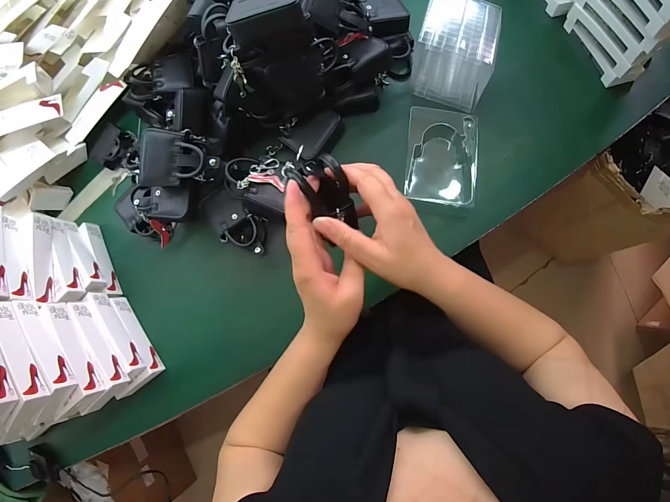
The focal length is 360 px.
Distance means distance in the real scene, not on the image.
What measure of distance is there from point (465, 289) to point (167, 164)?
0.373m

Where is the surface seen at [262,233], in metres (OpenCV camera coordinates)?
(-0.097, -0.024, 0.483)

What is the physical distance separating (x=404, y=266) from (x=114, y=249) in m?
0.481

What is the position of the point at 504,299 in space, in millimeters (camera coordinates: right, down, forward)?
(170, 47, 335)

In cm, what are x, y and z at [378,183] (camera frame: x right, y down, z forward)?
(3.9, -6.0, 32.0)

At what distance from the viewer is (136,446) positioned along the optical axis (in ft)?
3.139

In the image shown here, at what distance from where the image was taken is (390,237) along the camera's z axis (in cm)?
31.3

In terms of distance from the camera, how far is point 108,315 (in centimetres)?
45.4

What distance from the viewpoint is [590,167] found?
0.499 m

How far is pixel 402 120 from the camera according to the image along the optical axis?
0.501 m

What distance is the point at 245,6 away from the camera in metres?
0.306

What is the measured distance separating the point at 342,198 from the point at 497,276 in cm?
95.6

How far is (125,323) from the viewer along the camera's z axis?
1.564ft

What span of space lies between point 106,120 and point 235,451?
58.4cm

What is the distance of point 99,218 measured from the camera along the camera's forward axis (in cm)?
53.9

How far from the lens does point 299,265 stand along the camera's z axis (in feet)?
1.041

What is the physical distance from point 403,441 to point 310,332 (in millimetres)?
138
